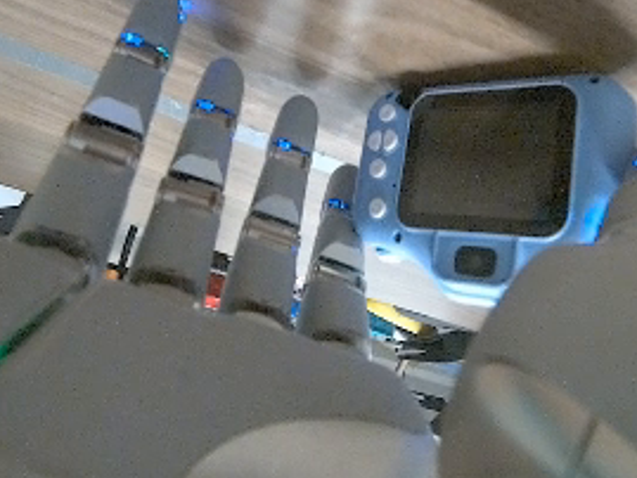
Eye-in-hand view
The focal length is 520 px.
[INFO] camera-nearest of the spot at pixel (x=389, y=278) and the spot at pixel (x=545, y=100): the spot at pixel (x=545, y=100)
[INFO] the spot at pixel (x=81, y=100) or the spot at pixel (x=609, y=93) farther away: the spot at pixel (x=81, y=100)
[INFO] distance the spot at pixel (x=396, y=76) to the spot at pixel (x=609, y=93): 0.068 metres
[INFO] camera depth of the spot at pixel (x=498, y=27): 0.135 metres
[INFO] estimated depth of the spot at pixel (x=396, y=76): 0.168 metres
